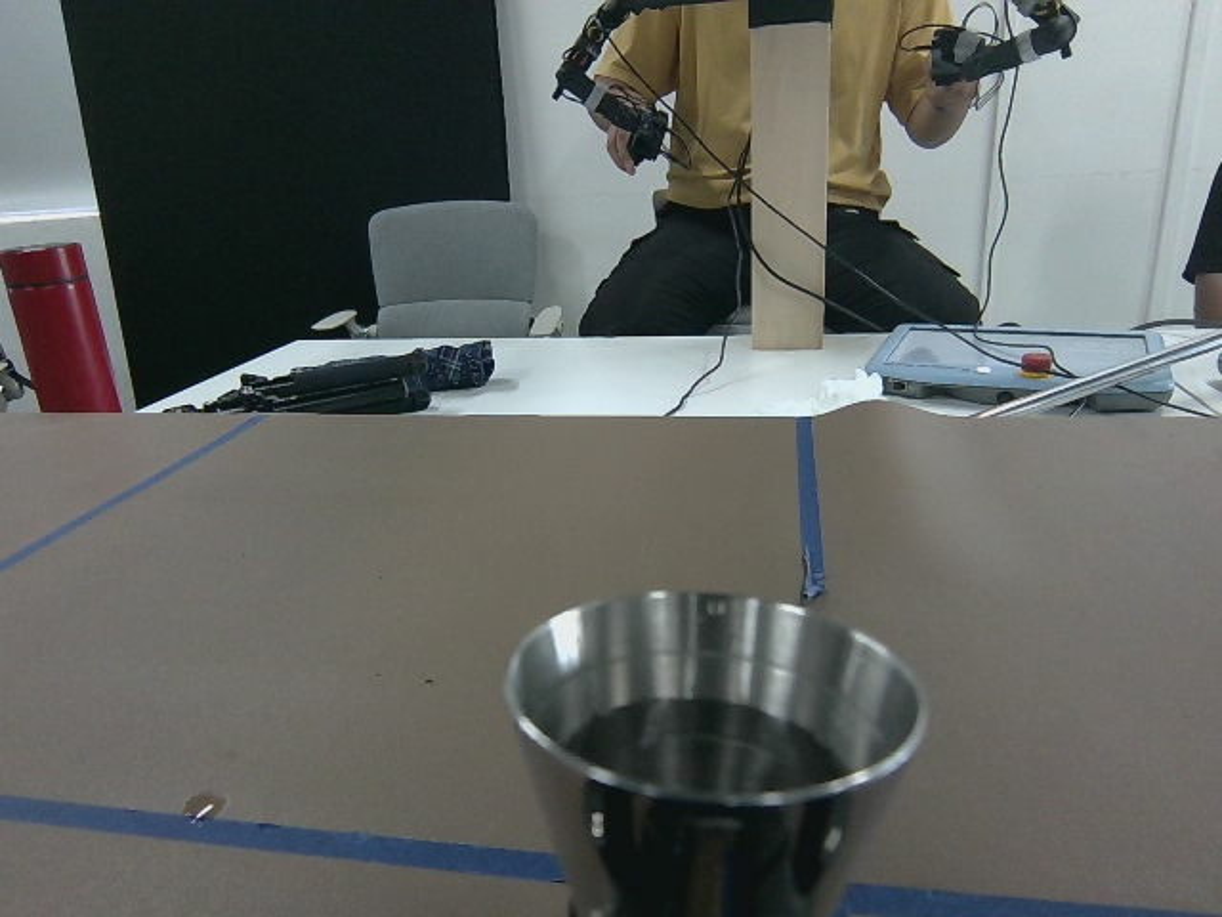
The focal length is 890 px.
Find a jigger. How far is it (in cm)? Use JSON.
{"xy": [718, 744], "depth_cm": 23.5}
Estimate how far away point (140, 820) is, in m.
0.28
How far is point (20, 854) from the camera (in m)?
0.27
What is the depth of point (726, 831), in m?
0.17
